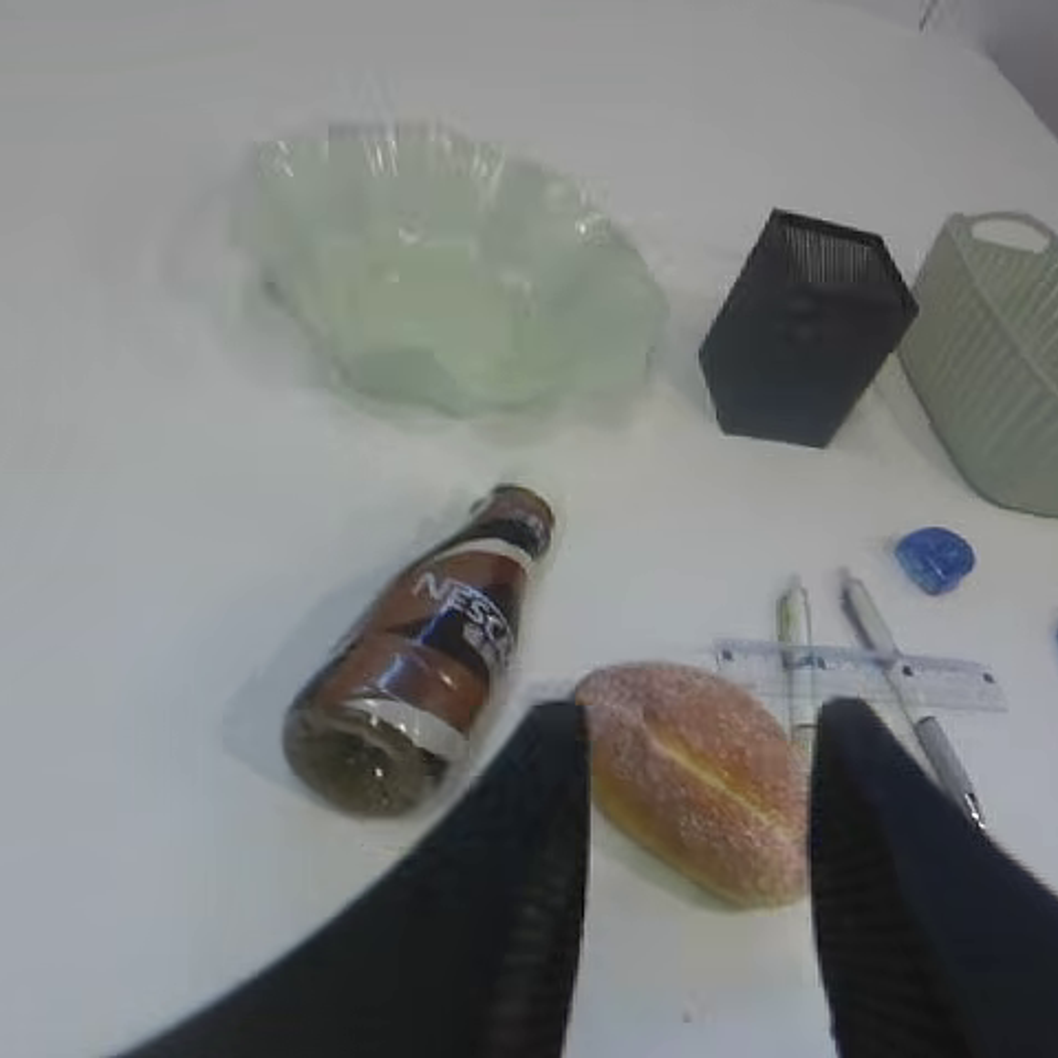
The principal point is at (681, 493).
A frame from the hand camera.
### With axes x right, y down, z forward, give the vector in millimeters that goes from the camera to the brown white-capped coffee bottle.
(-99, 76, 356)

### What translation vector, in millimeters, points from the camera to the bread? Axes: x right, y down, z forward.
(5, 101, 389)

